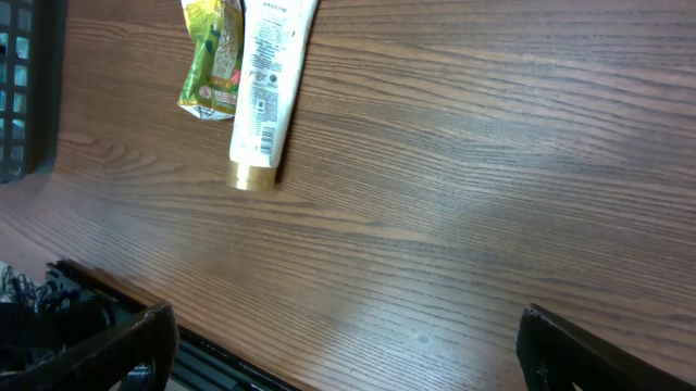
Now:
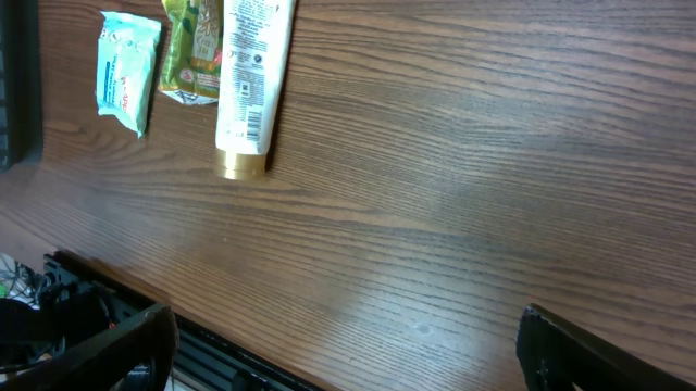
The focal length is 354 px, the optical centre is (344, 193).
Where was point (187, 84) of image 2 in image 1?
[205, 100]
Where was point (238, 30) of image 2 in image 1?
[257, 52]
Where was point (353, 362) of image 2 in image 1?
[354, 373]
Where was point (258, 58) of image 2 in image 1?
[273, 77]
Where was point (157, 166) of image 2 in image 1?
[168, 178]
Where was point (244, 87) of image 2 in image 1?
[259, 104]
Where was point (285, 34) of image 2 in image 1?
[299, 57]
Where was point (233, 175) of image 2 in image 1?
[245, 186]
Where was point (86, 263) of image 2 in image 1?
[88, 273]
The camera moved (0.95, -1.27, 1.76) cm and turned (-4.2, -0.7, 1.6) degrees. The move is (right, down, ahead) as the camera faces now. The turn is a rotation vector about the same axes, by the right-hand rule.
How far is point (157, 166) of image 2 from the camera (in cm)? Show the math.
Same point in image 1: (168, 178)
Lens distortion: small
Corrected for the turn = (168, 178) rotated by (4.2, 0.7, -1.6) degrees = (172, 157)
Disparity in x = 172 - 157 = 15 px
Pixels from centre = 172 - 344 = -172 px
Depth = (focal length × move right - pixels from centre × move ahead) / disparity = (354 × 0.95 - (-172) × 1.76) / 15 = (336.3 - (-302.72)) / 15 = 639.02 / 15 = 42.6 cm
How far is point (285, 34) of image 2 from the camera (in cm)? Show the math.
Same point in image 1: (299, 57)
Lens distortion: small
Corrected for the turn = (299, 57) rotated by (4.2, 0.7, -1.6) degrees = (298, 28)
Disparity in x = 298 - 285 = 13 px
Pixels from centre = 298 - 344 = -46 px
Depth = (focal length × move right - pixels from centre × move ahead) / disparity = (354 × 0.95 - (-46) × 1.76) / 13 = (336.3 - (-80.96)) / 13 = 417.26 / 13 = 32.1 cm
